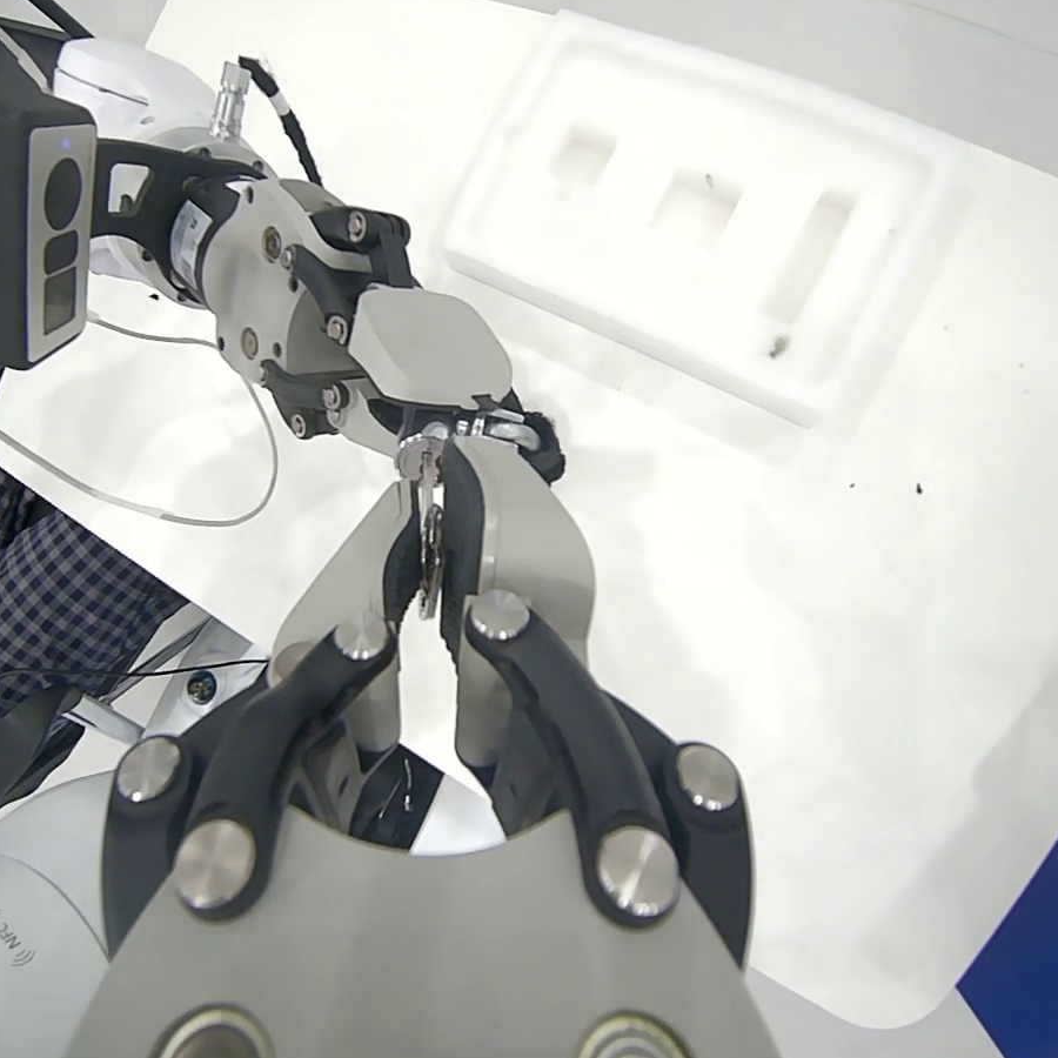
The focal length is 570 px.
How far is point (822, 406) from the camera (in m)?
0.36
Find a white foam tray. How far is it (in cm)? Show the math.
Position in the image: (718, 215)
Edge pixels: (499, 115), (901, 292)
Size in pixels = sqrt((901 - 499)^2 + (292 - 115)^2) = 439 px
Physical size ≈ 31.4 cm
Depth = focal length * physical size / size in pixels = 570 * 31.4 / 439 = 40.8 cm
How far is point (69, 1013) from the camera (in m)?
0.27
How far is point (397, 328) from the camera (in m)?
0.17
